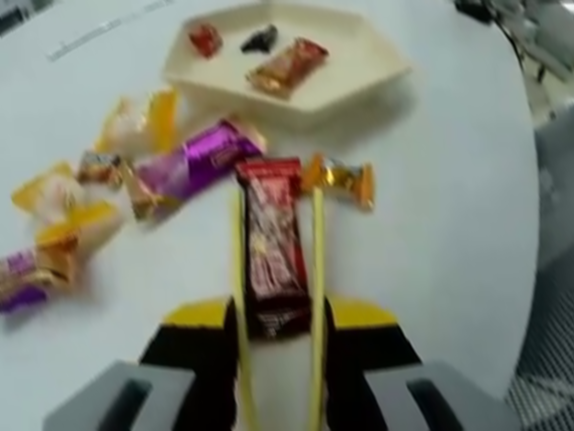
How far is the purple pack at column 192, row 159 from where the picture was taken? 0.153m
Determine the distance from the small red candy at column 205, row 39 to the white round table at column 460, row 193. 0.256m
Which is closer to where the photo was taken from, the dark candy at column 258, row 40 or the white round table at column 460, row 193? The white round table
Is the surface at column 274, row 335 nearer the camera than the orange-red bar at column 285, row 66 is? Yes
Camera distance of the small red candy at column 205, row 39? 0.233m
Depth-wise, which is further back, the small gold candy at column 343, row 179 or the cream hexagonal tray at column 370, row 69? The cream hexagonal tray
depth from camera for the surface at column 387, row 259 0.146m
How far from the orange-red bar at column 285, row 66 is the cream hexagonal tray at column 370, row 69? 0.085m
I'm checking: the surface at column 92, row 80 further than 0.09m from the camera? Yes
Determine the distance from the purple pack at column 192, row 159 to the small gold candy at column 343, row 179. 0.085m
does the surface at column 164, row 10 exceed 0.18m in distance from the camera Yes
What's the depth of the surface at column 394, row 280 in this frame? 0.139m
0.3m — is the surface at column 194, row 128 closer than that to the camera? Yes
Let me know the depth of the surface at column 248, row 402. 0.103m
